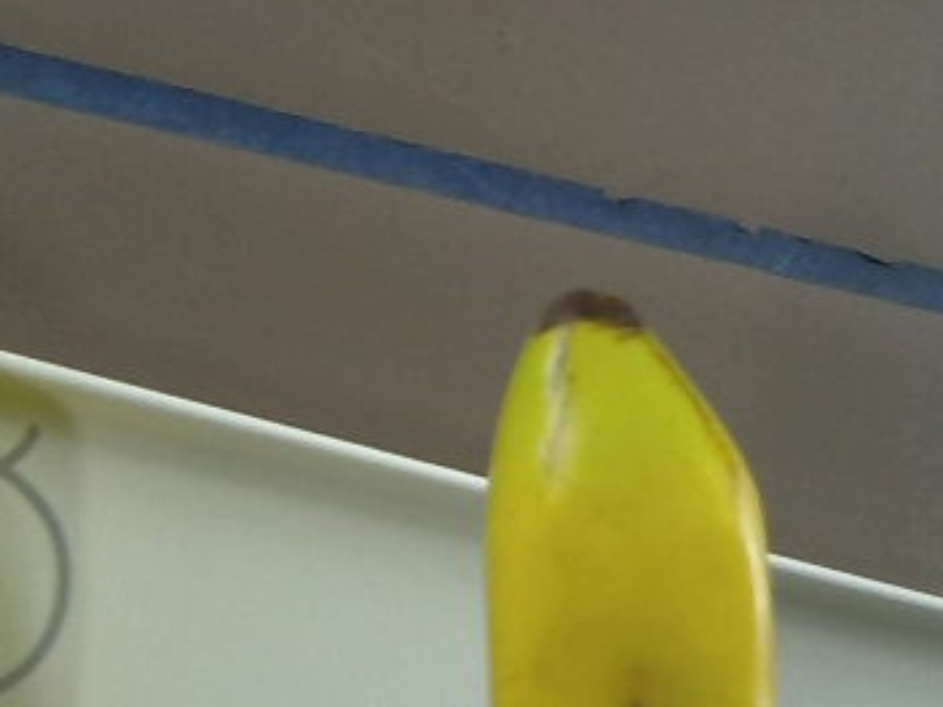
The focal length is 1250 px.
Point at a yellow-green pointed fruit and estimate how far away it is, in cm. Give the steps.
Pixel: (628, 547)
Opposite edges: (487, 580), (763, 571)
Size in the image = sqrt((763 - 487)^2 + (580 - 571)^2) = 276 px
Real size: about 3.0 cm
Depth = focal length * real size / size in the image = 1250 * 3.0 / 276 = 13.6 cm
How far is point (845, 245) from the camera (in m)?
0.28
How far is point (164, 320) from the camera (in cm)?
24.4
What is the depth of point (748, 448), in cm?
26.8
